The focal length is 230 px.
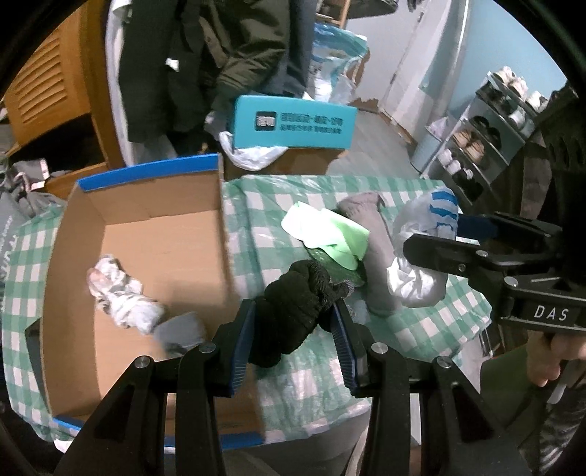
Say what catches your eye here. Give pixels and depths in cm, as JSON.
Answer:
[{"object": "checked cloth", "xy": [293, 385], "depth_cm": 22.7}, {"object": "plain grey sock", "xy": [180, 333], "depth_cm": 20.3}, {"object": "striped sock", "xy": [429, 227], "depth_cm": 11.6}, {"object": "pale green cloth", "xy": [330, 231], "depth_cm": 34.5}, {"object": "black sock", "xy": [293, 311], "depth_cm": 11.4}, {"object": "long grey sock", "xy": [374, 256], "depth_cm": 32.2}]

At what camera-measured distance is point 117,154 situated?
1.807ft

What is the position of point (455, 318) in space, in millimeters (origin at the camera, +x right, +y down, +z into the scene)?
(307, 135, 324)

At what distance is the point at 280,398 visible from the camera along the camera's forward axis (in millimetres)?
217

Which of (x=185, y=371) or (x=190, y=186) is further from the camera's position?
(x=190, y=186)

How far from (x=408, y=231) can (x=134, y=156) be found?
0.736 metres

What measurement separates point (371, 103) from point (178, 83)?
172.8cm

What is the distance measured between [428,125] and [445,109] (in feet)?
0.652

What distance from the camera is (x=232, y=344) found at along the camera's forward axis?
0.080m

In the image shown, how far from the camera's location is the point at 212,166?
0.258 metres

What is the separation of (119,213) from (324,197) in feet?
1.167

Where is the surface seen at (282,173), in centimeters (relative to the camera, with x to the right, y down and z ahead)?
(-2.7, -21.8, 64.5)

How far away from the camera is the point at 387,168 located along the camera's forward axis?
1.180 meters

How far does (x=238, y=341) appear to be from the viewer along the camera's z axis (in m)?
0.082

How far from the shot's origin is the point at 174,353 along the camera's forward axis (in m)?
0.197

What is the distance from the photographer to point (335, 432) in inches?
8.43

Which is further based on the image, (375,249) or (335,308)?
(375,249)

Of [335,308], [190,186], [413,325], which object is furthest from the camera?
[413,325]
